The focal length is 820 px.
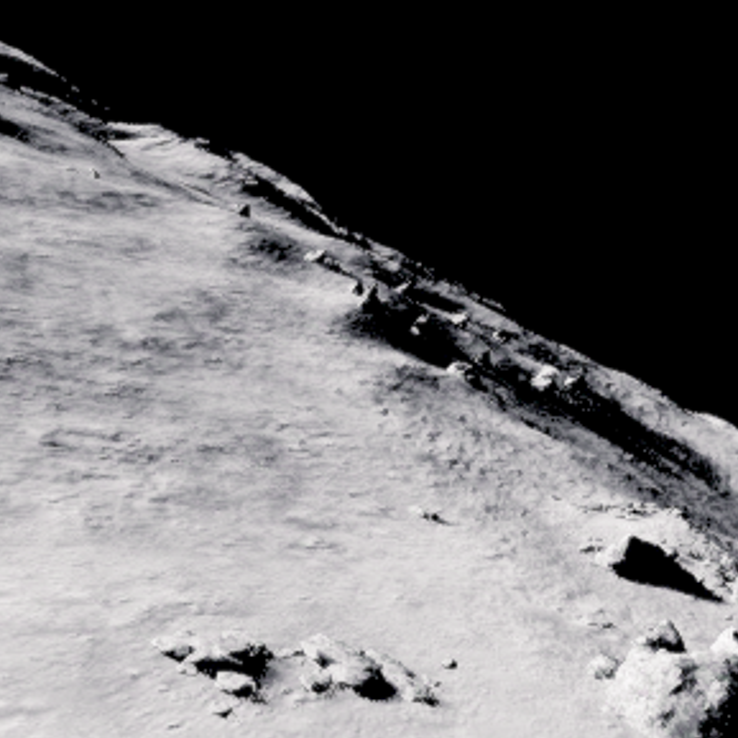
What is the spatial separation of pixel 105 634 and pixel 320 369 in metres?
53.5

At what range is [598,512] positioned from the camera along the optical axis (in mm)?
54615

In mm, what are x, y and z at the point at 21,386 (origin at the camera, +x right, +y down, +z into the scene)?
(-17907, 1084, 40413)

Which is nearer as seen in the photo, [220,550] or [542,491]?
[220,550]

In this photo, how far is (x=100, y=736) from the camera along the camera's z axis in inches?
553

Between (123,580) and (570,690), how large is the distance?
13.2 meters

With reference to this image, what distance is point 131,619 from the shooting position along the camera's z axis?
66.3 ft

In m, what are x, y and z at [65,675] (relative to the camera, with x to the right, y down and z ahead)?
(-6.48, 6.58, 16.14)

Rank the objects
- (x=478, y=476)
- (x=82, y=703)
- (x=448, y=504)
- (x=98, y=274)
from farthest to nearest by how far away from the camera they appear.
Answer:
(x=98, y=274) > (x=478, y=476) > (x=448, y=504) > (x=82, y=703)

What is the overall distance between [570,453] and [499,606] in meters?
48.0

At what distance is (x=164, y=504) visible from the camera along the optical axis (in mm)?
32536

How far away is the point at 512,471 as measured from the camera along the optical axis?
60665mm

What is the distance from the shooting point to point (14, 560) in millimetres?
22178

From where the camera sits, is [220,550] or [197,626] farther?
[220,550]

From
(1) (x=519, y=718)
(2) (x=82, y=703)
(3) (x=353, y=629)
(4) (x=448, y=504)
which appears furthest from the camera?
(4) (x=448, y=504)

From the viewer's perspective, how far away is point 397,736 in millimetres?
17141

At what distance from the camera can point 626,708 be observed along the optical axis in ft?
70.7

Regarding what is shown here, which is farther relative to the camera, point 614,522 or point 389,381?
point 389,381

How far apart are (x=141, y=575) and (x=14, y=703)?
30.5ft

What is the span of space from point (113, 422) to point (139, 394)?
22.1 feet

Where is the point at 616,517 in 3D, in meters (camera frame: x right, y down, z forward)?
(15.68, 9.95, 53.90)

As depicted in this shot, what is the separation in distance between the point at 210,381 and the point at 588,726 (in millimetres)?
40799

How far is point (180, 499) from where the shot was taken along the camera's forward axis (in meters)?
34.0
